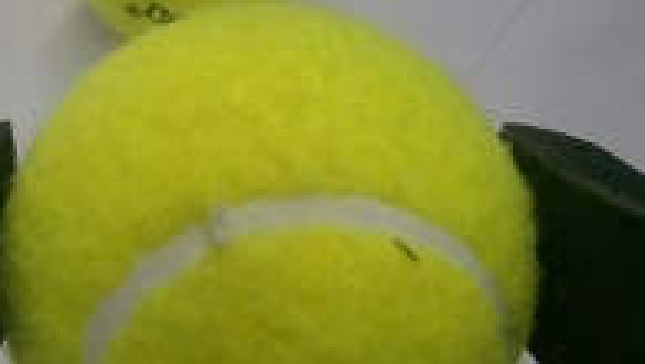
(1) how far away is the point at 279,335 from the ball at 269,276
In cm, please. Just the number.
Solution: 0.6
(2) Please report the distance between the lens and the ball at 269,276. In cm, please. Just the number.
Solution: 7.2
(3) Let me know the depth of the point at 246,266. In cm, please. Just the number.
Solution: 7.2
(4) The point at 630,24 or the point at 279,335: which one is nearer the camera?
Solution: point at 279,335
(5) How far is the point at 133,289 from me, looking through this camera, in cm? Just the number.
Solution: 7.5
